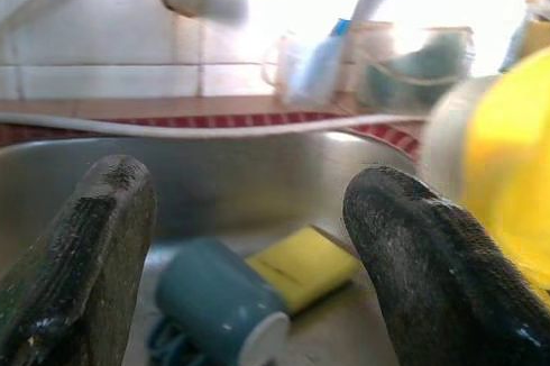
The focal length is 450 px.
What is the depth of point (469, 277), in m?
0.062
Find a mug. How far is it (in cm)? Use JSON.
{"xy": [227, 319], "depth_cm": 34.5}
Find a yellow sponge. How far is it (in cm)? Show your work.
Position in the image: (303, 266)
Opposite edges: (287, 237), (323, 295)
Apparent size = sqrt((323 - 287)^2 + (295 - 237)^2) = 68 px
True size: about 7.1 cm
Depth = focal length * true size / apparent size = 450 * 7.1 / 68 = 47.0 cm
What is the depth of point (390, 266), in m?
0.083
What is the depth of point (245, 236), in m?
0.481
